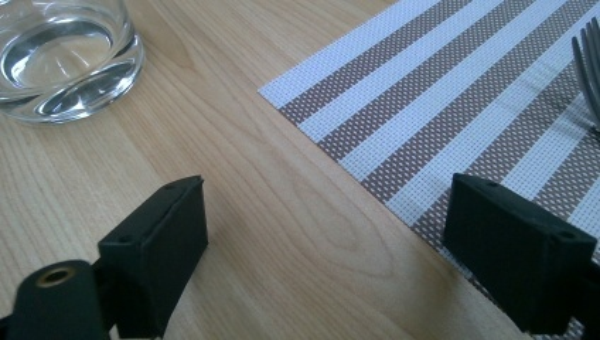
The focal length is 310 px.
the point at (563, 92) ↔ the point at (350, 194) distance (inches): 4.3
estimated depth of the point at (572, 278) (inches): 2.3
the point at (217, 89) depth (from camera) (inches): 5.3
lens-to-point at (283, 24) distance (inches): 6.1
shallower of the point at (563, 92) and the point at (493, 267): point at (493, 267)
